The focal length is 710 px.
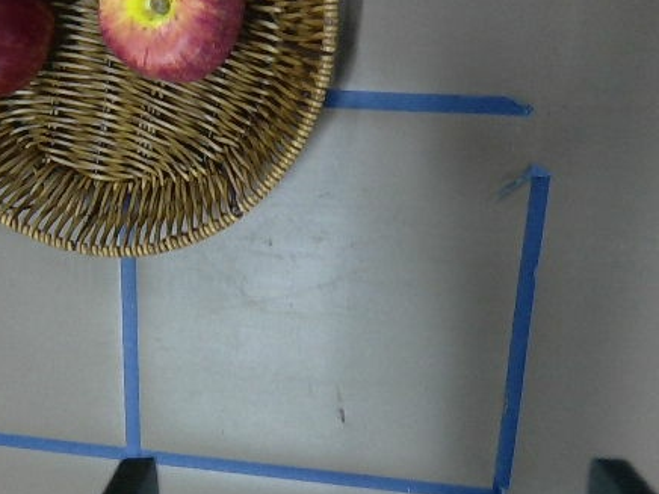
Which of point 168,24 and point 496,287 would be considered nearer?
point 168,24

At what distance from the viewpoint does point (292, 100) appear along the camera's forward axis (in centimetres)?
37.1

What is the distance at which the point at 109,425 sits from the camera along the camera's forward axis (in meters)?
0.468

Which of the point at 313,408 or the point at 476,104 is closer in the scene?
the point at 476,104

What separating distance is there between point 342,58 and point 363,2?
3.1cm

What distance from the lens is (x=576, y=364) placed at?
0.423m

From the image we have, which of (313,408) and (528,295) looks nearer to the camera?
(528,295)

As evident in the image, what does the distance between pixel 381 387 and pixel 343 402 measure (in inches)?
1.03

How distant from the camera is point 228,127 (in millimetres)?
399

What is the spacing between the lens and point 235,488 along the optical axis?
0.472 metres

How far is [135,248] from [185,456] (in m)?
0.164

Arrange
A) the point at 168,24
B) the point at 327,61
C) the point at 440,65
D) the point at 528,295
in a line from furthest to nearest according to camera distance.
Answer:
the point at 528,295 → the point at 440,65 → the point at 327,61 → the point at 168,24

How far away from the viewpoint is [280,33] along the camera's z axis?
380 millimetres

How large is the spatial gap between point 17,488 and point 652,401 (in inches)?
16.68

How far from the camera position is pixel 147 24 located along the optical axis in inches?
12.89

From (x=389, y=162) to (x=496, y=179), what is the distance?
6.0 cm

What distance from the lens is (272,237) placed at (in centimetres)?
41.9

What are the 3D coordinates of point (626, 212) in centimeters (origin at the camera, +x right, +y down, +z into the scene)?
(16.4, -1.9, 39.4)

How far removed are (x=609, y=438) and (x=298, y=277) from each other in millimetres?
213

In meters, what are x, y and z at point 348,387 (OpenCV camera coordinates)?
(0.012, 0.088, 0.442)

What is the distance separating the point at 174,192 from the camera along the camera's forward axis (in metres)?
0.403

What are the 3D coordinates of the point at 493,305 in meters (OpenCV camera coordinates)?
(0.096, 0.035, 0.418)

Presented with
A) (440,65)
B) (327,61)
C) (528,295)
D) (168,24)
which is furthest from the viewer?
(528,295)
